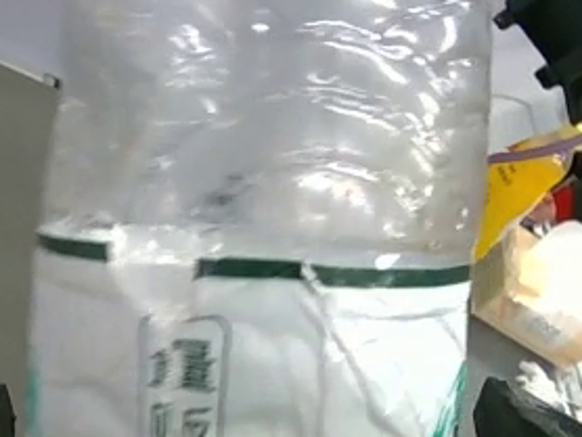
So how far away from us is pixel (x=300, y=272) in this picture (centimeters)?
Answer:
approx. 8.8 centimeters
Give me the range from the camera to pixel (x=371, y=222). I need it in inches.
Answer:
approx. 3.7 inches
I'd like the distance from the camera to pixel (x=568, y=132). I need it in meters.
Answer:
approx. 0.493 meters
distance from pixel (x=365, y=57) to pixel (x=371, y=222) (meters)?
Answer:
approx. 0.021 meters
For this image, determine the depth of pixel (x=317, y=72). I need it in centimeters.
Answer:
approx. 9.9 centimeters
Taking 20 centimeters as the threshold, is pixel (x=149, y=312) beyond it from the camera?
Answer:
no
